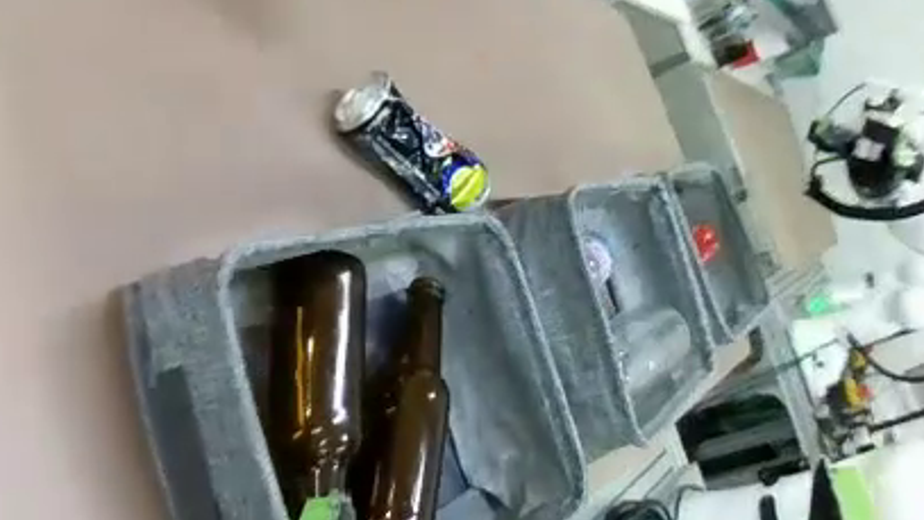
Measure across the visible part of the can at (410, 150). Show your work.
Real size ≈ 4.6 cm
Endpoints: (391, 173), (432, 127)
Size in pixels = √((432 − 391)² + (173 − 127)²) = 62 px
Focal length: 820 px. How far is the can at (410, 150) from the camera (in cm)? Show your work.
Depth = focal length × real size / size in pixels = 820 × 4.6 / 62 = 60.8 cm
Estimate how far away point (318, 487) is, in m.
0.440
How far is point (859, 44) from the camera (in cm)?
329.8
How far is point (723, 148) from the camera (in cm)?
215.3
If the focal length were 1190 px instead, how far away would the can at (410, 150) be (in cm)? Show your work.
Depth = focal length × real size / size in pixels = 1190 × 4.6 / 62 = 88.3 cm
